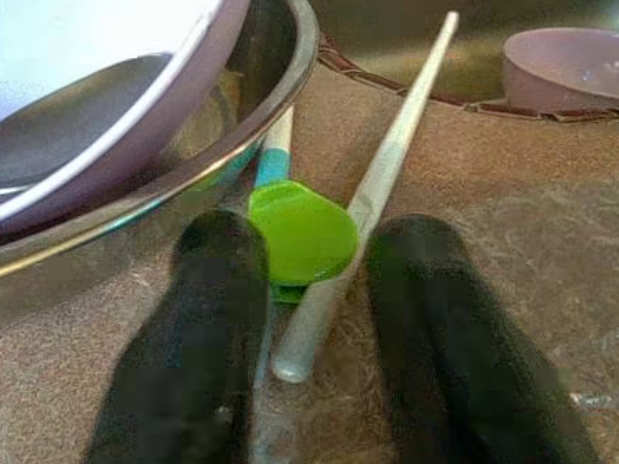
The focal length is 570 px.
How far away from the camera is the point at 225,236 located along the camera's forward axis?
96mm

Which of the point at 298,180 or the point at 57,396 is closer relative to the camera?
the point at 57,396

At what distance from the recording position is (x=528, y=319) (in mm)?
111

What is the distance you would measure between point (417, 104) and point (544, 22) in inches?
16.27

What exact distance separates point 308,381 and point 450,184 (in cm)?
6.6

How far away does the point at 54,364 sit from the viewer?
10.6 cm

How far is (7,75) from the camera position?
154 mm

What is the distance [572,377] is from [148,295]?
8.4 cm

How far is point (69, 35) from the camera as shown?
155 millimetres

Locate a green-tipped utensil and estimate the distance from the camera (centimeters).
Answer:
(302, 230), 11.5 centimeters

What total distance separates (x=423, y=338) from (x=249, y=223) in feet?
0.14

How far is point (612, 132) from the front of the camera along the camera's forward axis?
15.6cm

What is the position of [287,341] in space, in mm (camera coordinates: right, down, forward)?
(-4, 21, 105)

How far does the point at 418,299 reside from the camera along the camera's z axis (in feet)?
0.26

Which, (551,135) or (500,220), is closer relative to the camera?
(500,220)

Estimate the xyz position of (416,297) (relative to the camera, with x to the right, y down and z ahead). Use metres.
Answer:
(0.015, 0.009, 0.079)

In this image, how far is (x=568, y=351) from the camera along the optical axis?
10.6 cm

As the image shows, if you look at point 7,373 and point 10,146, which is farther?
point 10,146
